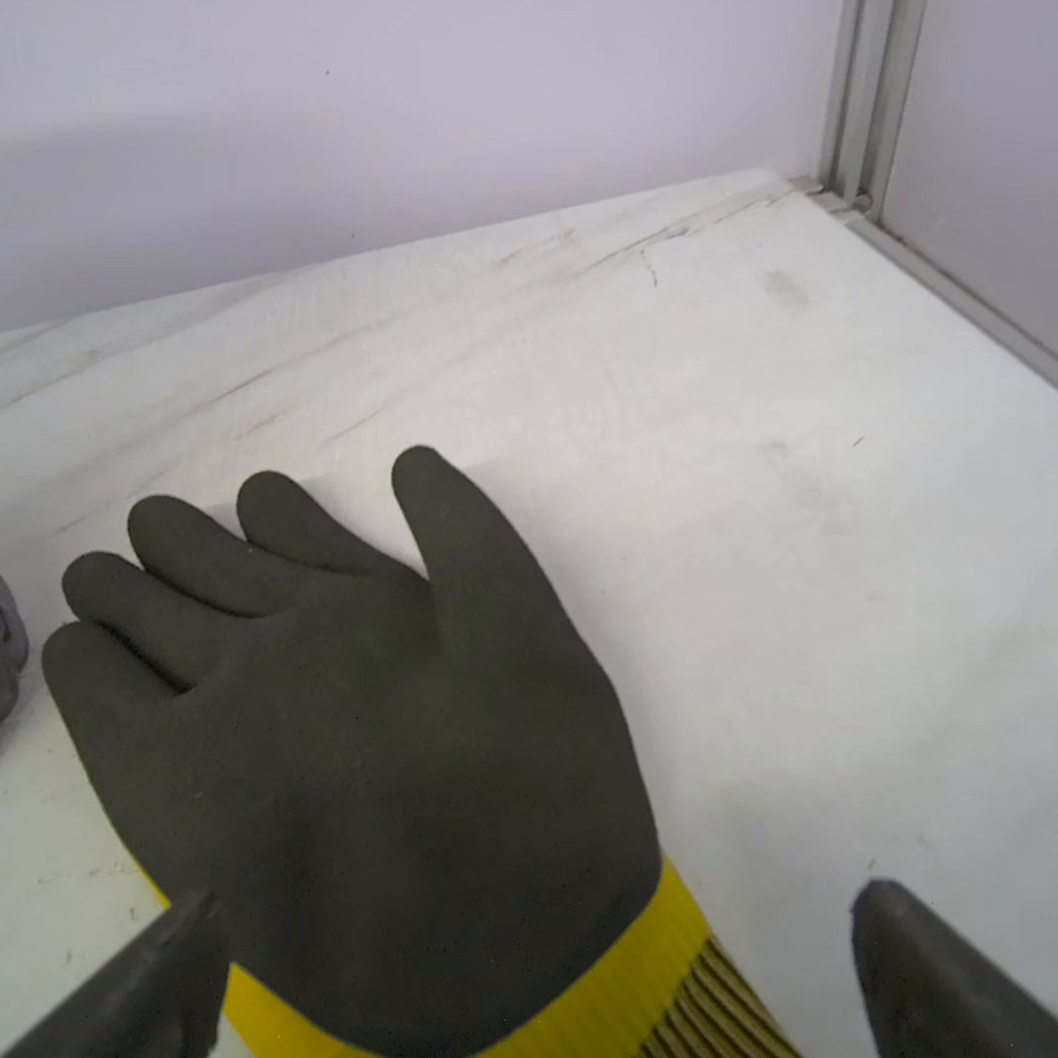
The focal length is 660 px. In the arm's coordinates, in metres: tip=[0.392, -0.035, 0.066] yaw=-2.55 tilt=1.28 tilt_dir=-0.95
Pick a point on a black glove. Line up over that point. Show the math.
Black glove: pixel (357, 768)
Spot straight below the gripper: (560, 998)
Gap right in the picture ≈ -0.045 m
Gap up in the picture ≈ 0.044 m
Picture right, in the arm's axes = (cos(yaw), sin(yaw)) = (cos(-2.55), sin(-2.55)) = (-0.830, -0.558)
Picture up, in the arm's axes = (-sin(yaw), cos(yaw)) = (0.558, -0.830)
Move = gap right · picture right + gap up · picture up = -0.045 · (-0.830, -0.558) + 0.044 · (0.558, -0.830) = (0.062, -0.011) m
Target = tip + move = (0.392, -0.035) + (0.062, -0.011) = (0.454, -0.046) m
Distance to move = √(0.062² + (-0.011)²) = 0.063 m
Already lined up (within 0.02 m)? 0.063 ≥ 0.02, so no
